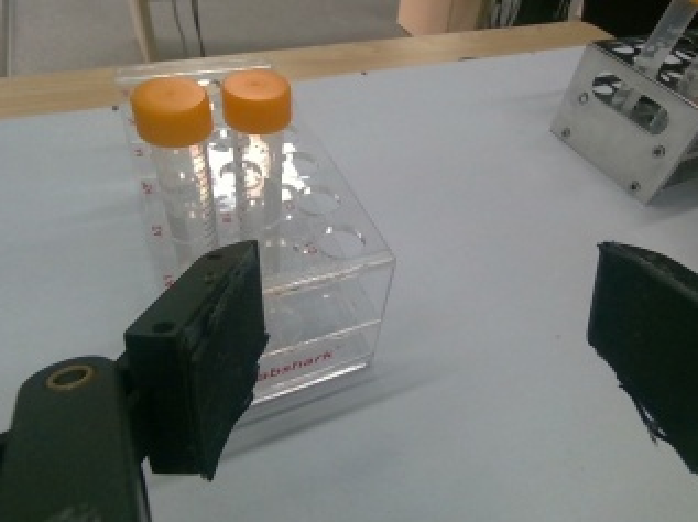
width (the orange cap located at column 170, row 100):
2.0 cm
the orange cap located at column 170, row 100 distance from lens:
13.2 cm
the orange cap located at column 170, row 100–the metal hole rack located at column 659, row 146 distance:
30.8 cm
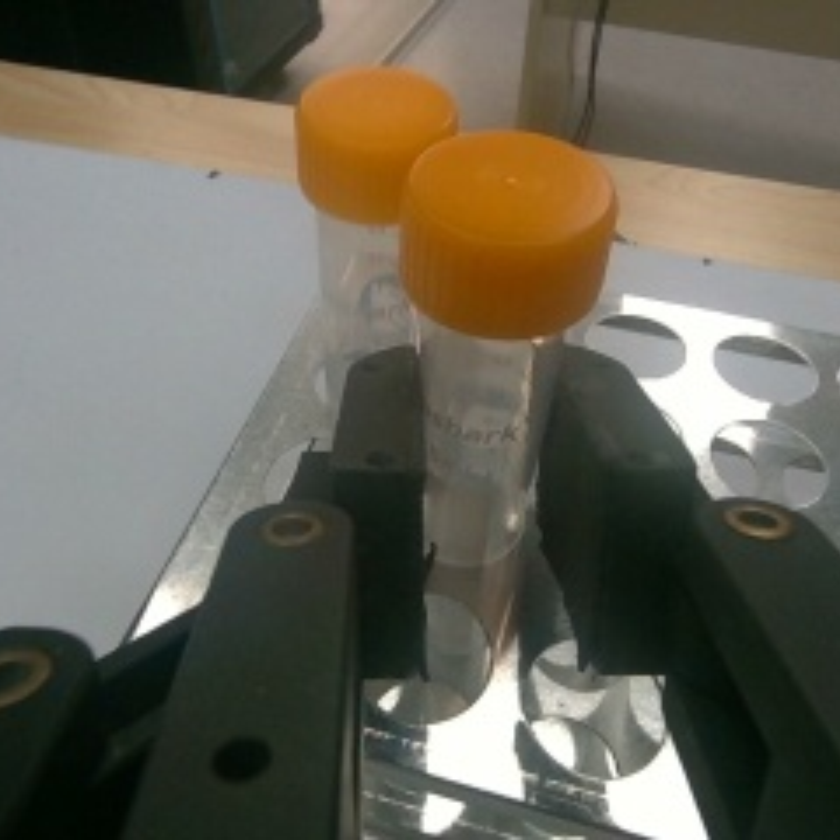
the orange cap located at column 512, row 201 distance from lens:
6.3 cm
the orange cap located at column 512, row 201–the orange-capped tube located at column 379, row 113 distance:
3.9 cm
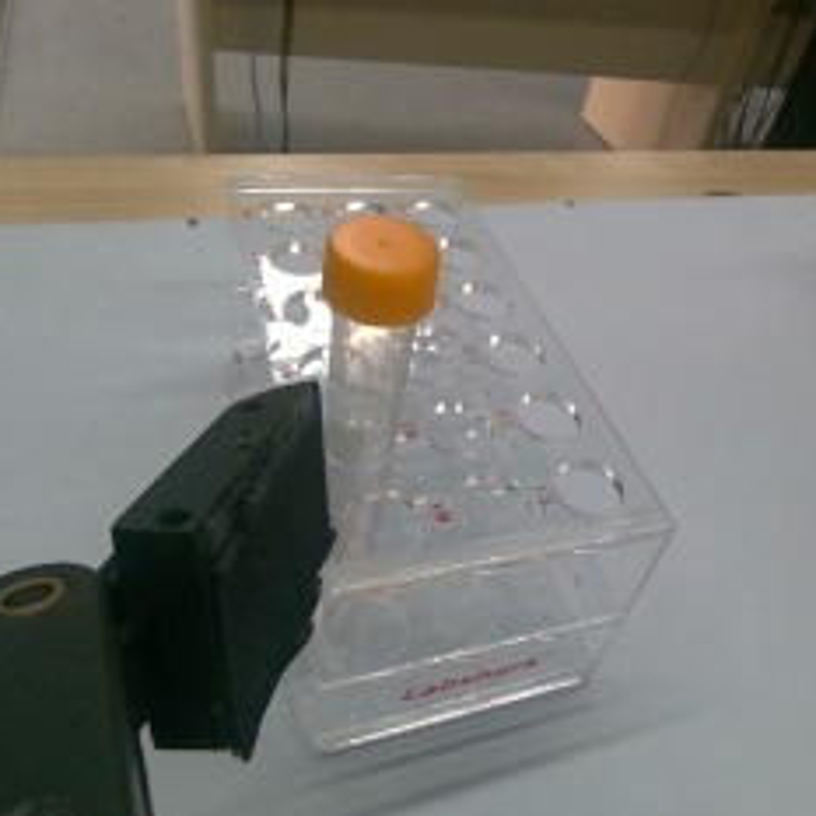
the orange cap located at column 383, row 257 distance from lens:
13.5 cm
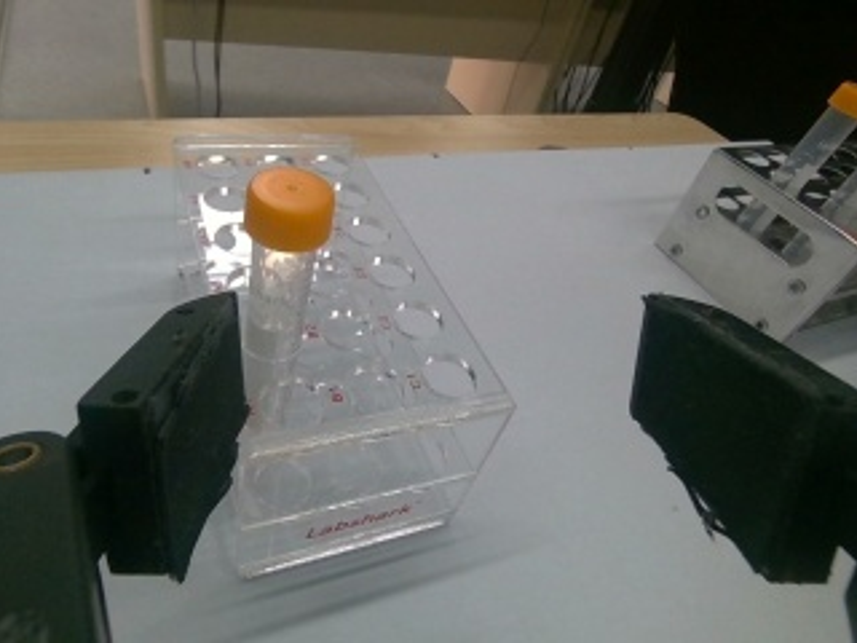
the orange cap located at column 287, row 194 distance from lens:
13.5 cm
